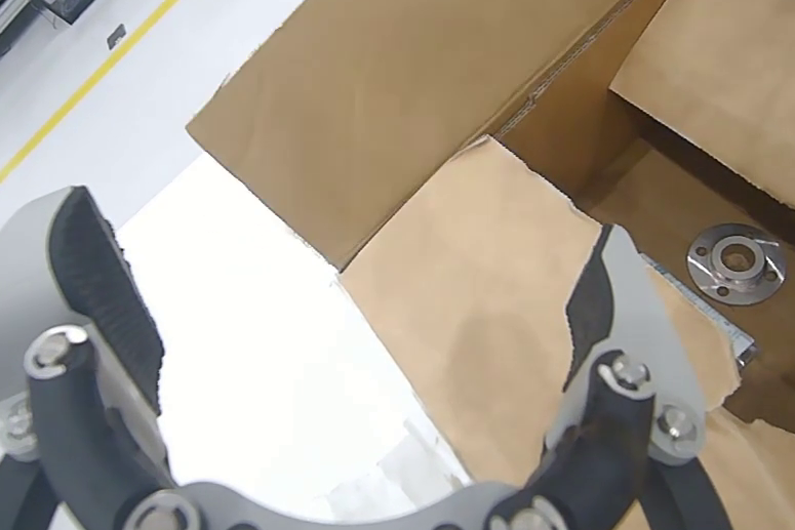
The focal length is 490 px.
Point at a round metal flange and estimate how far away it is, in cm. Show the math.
Pixel: (734, 261)
Edge pixels: (737, 223), (737, 307)
Span in the image = 307 − 223 = 84 px
True span ≈ 5.5 cm
Distance from the camera = focal length × true span / span in the image = 490 × 5.5 / 84 = 32.1 cm
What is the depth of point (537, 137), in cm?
30.5
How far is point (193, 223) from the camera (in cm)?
61.7
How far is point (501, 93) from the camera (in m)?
0.274
